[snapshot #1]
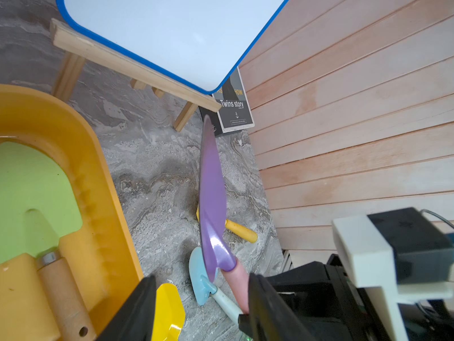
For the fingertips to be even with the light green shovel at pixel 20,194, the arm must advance 8 cm.
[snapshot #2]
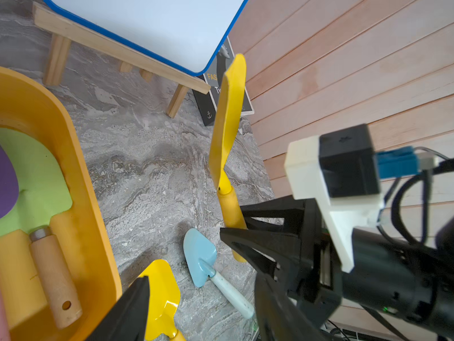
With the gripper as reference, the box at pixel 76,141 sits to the left.
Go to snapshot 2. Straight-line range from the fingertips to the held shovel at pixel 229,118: 10 cm.
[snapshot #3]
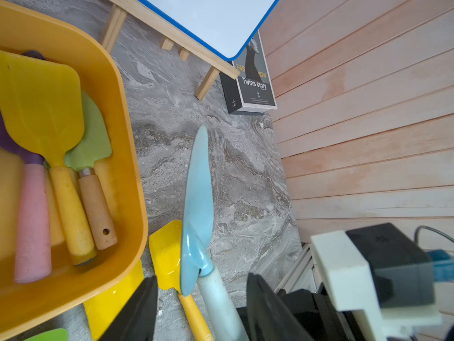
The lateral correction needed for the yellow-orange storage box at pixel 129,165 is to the left.
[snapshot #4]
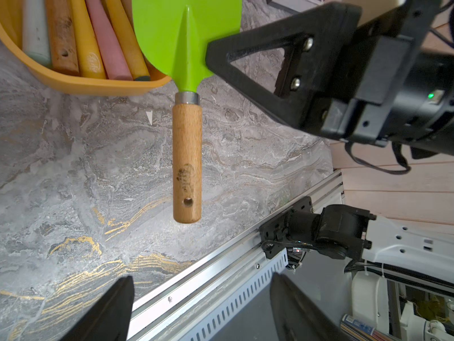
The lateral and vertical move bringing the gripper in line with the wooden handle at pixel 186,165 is 1 cm to the left and 3 cm up.
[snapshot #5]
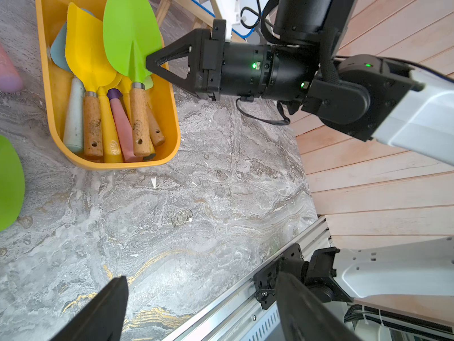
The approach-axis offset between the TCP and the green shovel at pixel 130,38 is 22 cm.
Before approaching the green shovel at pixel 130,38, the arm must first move 9 cm to the left and 12 cm up.
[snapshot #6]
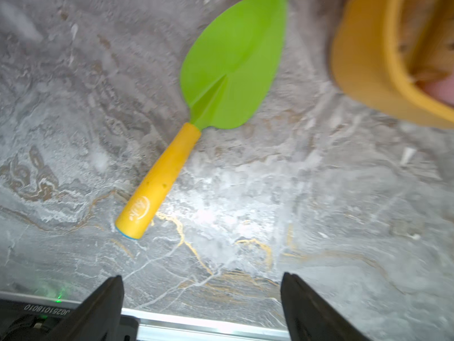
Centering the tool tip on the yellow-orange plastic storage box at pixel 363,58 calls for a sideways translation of 11 cm to the right.
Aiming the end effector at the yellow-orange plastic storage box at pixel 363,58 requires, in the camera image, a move up.
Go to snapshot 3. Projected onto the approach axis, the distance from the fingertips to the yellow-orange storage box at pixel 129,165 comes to 13 cm.
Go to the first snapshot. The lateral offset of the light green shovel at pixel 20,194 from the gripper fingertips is 17 cm to the left.
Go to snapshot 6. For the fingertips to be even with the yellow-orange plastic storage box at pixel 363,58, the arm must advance 9 cm.
